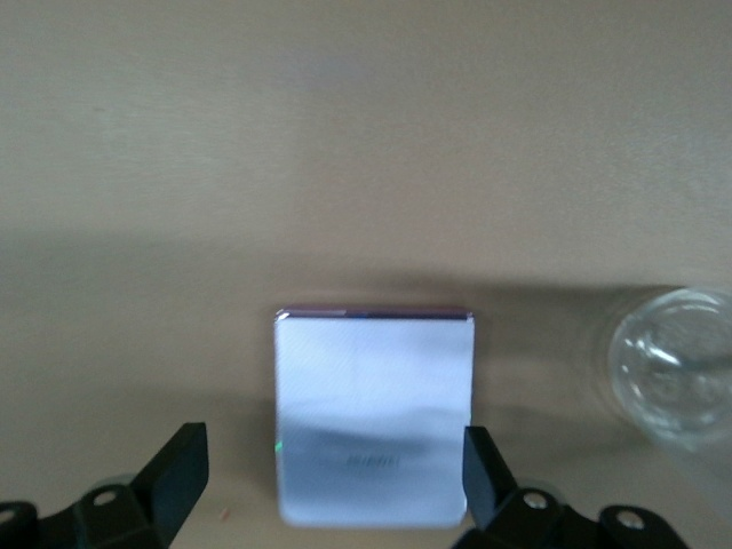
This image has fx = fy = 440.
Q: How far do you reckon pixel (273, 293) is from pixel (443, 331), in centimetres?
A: My estimate is 6.9cm.
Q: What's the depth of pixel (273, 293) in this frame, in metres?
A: Its depth is about 0.180m.
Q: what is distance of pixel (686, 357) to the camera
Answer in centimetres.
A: Roughly 17.5cm.
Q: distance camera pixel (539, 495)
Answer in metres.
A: About 0.104m.
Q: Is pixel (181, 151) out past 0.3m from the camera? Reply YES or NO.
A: NO
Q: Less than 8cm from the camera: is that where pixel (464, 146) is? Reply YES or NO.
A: NO
